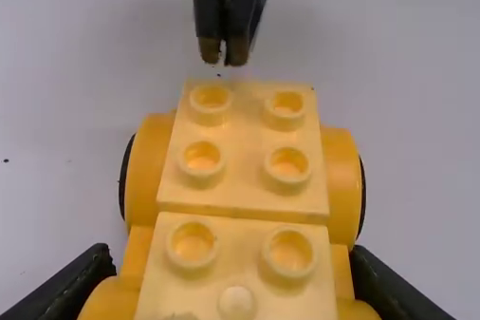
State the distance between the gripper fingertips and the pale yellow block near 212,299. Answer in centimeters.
~3.7cm
